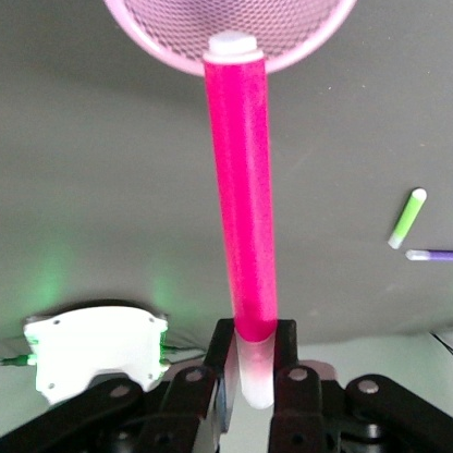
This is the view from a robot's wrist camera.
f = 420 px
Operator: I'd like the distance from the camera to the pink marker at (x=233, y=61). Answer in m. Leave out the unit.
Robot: 0.103
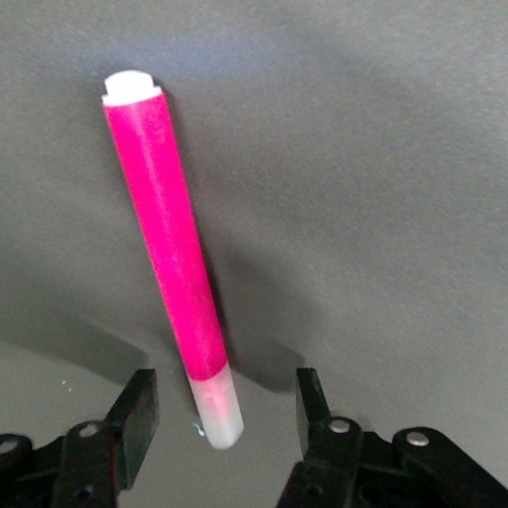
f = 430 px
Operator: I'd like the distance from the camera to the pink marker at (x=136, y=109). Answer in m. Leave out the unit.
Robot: 0.106
